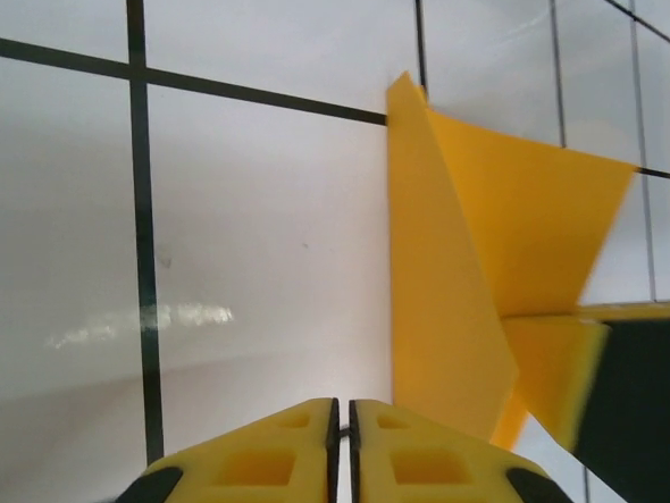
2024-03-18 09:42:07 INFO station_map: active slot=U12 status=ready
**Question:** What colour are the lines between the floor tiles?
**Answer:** The lines between the tiles are dark, close to black.

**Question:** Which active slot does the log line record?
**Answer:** The log line records the active slot as U12.

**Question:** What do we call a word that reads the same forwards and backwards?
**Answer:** A palindrome

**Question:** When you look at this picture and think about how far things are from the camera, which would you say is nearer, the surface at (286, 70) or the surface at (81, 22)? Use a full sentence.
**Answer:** Measured from the camera, the closer of the surface at (286, 70) and the surface at (81, 22) is the surface at (81, 22).

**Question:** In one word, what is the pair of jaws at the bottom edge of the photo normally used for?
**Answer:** Gripping

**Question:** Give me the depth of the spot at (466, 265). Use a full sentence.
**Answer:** The distance from the camera to the spot at (466, 265) comes out to 12.5 cm.

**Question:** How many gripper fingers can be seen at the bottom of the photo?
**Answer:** Two fingers

